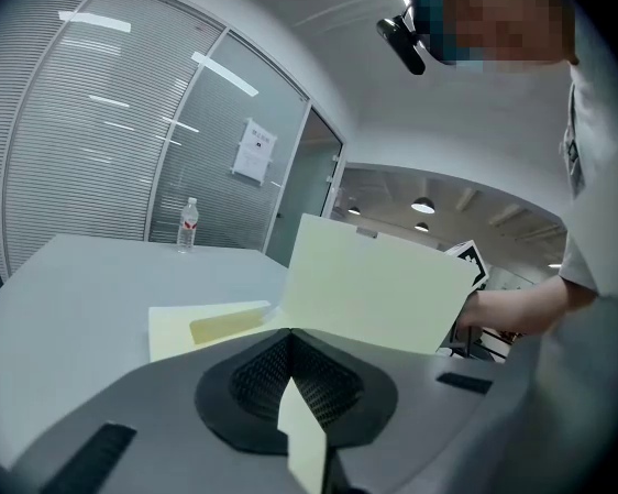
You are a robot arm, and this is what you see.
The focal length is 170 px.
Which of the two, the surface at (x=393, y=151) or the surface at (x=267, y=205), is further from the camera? surface at (x=393, y=151)
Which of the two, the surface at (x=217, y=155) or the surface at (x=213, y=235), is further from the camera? surface at (x=213, y=235)
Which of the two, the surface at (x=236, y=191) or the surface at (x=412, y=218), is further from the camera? surface at (x=412, y=218)
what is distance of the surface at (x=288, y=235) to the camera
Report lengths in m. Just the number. 2.33
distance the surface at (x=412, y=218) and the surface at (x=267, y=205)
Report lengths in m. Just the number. 5.07
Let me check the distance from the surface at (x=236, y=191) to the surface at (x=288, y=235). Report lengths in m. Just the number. 1.15
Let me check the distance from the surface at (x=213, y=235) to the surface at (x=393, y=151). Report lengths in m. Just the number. 2.39
